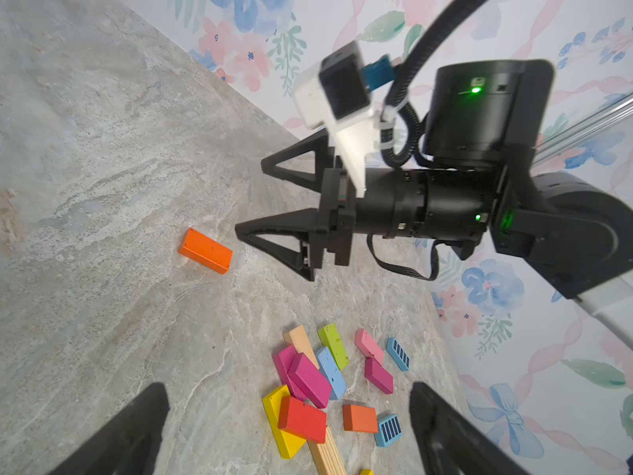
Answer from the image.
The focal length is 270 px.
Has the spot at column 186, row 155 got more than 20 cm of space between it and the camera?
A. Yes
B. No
A
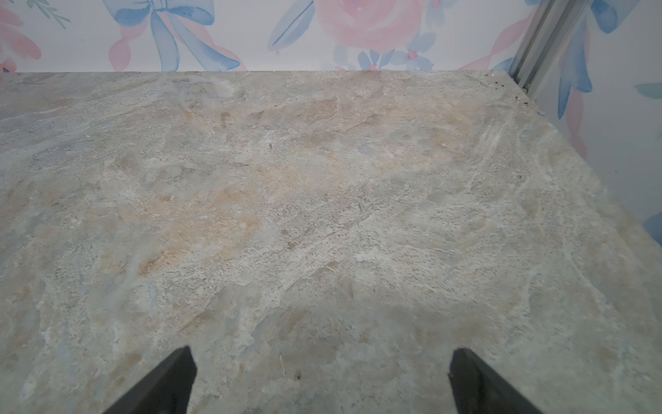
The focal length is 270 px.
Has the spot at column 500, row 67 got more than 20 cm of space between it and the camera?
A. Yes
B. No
A
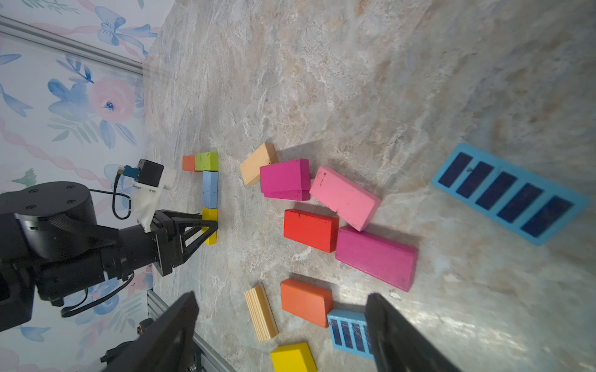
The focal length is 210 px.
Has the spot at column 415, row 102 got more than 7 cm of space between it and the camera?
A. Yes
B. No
A
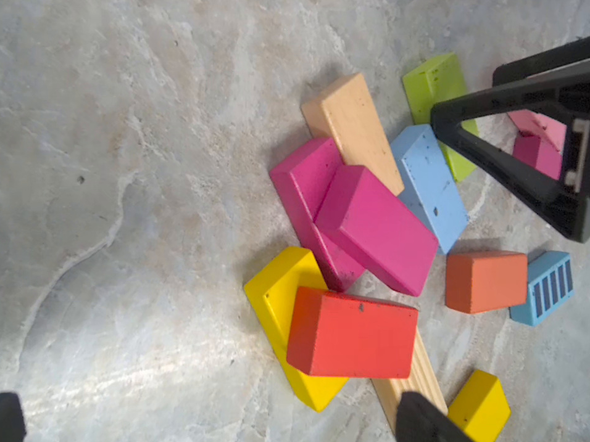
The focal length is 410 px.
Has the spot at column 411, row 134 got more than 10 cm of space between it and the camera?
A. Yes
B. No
A
